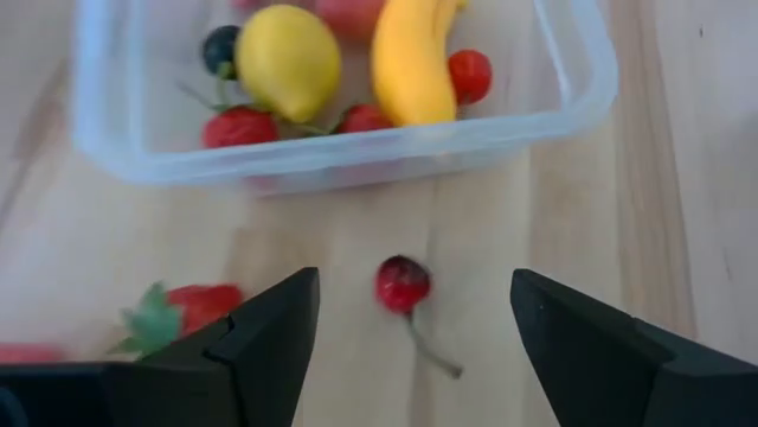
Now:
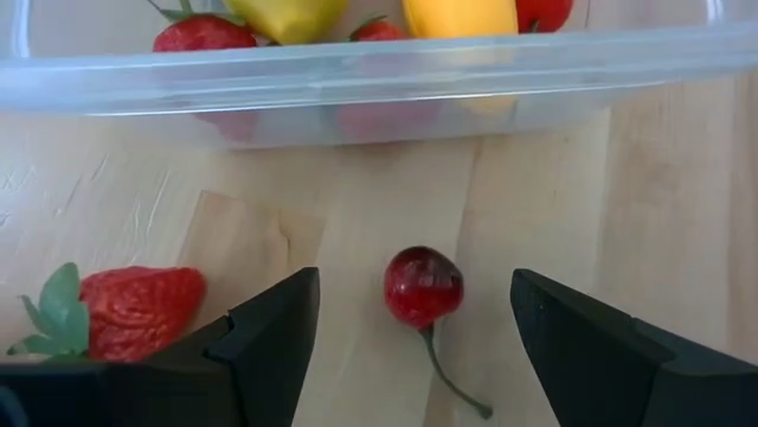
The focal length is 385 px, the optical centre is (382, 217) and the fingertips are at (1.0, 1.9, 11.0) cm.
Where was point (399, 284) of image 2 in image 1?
[385, 284]
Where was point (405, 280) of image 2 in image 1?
[389, 281]
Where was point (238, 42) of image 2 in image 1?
[262, 124]
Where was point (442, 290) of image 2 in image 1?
[416, 285]
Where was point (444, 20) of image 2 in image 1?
[405, 103]
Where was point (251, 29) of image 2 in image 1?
[270, 111]
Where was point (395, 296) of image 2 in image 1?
[382, 293]
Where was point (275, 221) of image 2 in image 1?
[293, 246]
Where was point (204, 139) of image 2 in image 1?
[242, 191]
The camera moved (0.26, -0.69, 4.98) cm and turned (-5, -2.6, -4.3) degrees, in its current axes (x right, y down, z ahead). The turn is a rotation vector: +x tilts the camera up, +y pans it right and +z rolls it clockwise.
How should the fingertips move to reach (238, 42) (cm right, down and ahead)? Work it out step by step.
Match in image 1: (262, 124)
Lens distortion: small
With the camera's turn undone = (262, 124) rotated by (5, 2.6, 4.3) degrees = (287, 81)
Parallax in x = 287 - 238 = 49 px
Pixels from centre = 287 - 382 = -95 px
Depth = (focal length * move right - pixels from centre * move ahead) / parallax = (385 * 0.26 - (-95) * 4.98) / 49 = (100.1 - (-473.1)) / 49 = 573.2 / 49 = 11.7 cm
Right of the camera = (x - centre x) * depth / focal length = (238 - 382) * 11.7 / 385 = -4.4 cm
Down from the camera = (y - centre y) * depth / focal length = (42 - 217) * 11.7 / 385 = -5.3 cm
Offset = (right, down, depth) - fingertips = (-4.4, -5.3, 11.7) - (1.0, 1.9, 11.0) = (-5.4, -7.2, 0.7) cm
Between the fingers? no
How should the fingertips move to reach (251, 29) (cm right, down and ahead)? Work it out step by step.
Match in image 1: (270, 111)
Lens distortion: small
With the camera's turn undone = (270, 111) rotated by (5, 2.6, 4.3) degrees = (295, 68)
Parallax in x = 295 - 251 = 44 px
Pixels from centre = 295 - 382 = -87 px
Depth = (focal length * move right - pixels from centre * move ahead) / parallax = (385 * 0.26 - (-87) * 4.98) / 44 = (100.1 - (-433.26)) / 44 = 533.36 / 44 = 12.1 cm
Right of the camera = (x - centre x) * depth / focal length = (251 - 382) * 12.1 / 385 = -4.1 cm
Down from the camera = (y - centre y) * depth / focal length = (29 - 217) * 12.1 / 385 = -5.9 cm
Offset = (right, down, depth) - fingertips = (-4.1, -5.9, 12.1) - (1.0, 1.9, 11.0) = (-5.1, -7.8, 1.1) cm
Between the fingers? no
